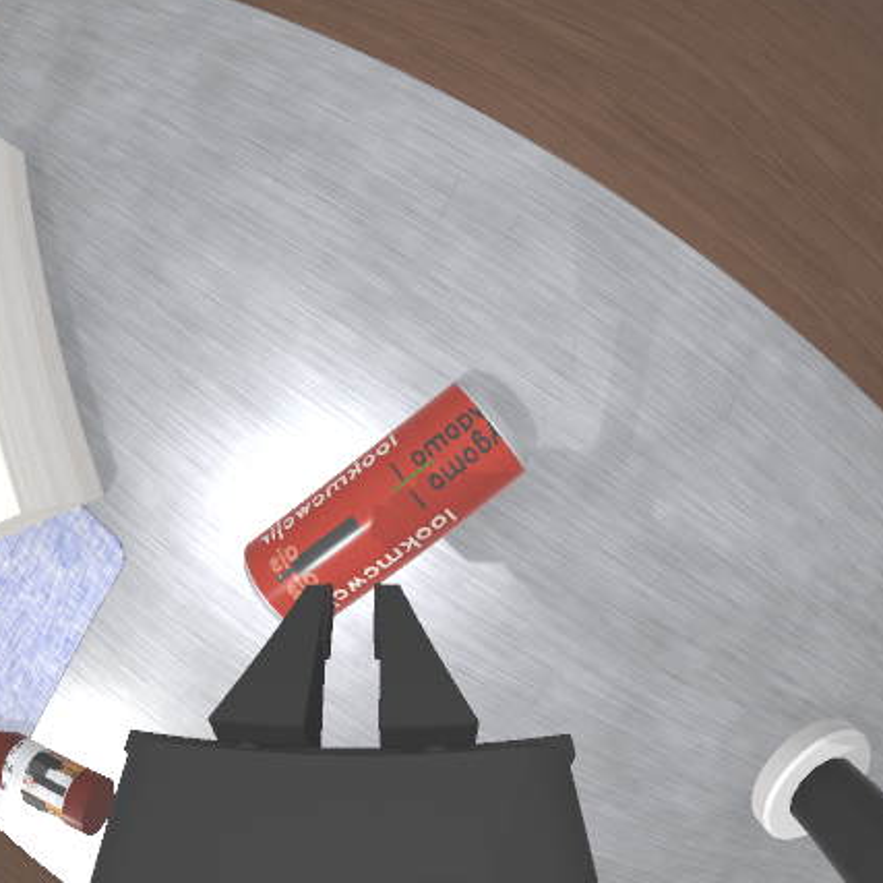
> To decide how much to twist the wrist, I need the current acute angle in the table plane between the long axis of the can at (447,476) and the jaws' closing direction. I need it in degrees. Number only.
37
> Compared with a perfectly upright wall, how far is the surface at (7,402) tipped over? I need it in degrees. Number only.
0
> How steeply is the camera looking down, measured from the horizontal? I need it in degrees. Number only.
88
